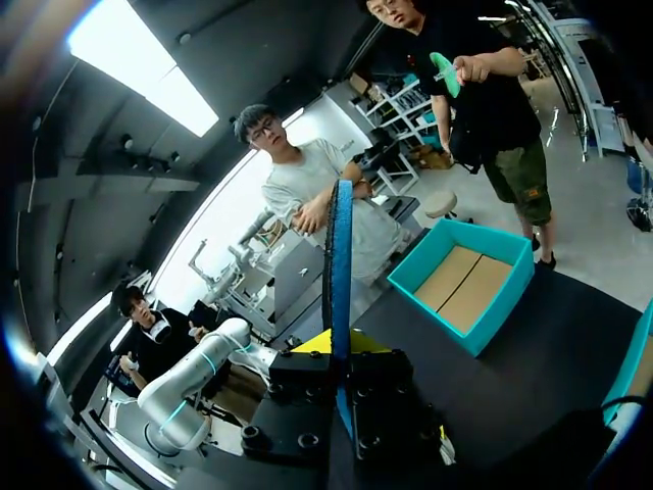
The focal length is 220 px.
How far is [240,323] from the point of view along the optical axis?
65.1 centimetres

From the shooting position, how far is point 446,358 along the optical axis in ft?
1.594

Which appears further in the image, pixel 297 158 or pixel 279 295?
pixel 279 295

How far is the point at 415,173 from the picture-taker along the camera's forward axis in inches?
135.17

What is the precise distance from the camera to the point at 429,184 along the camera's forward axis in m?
3.113

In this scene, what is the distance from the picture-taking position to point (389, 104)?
142.91 inches

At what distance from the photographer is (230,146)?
3770 millimetres

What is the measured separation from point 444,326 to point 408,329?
205 millimetres

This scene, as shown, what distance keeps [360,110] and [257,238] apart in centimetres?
368.9

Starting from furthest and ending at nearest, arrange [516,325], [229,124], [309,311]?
[229,124]
[309,311]
[516,325]

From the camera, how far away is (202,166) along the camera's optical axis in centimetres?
370.8

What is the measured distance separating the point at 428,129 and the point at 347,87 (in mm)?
2303

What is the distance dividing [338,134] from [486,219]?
12.479 ft

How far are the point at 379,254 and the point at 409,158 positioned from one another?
11.611 ft

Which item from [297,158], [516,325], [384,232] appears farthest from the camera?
[384,232]

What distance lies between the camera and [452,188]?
8.362ft

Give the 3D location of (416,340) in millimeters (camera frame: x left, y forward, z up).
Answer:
(-232, 603, -279)

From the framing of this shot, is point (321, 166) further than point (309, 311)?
No

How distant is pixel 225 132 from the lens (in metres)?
3.630

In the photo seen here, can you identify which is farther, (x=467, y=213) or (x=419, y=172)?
(x=419, y=172)

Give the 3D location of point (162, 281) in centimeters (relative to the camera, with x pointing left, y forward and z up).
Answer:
(453.1, 395.0, -75.5)

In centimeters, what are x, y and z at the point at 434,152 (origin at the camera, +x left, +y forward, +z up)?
(-146.7, 296.3, 158.4)

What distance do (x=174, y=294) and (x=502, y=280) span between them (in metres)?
6.007
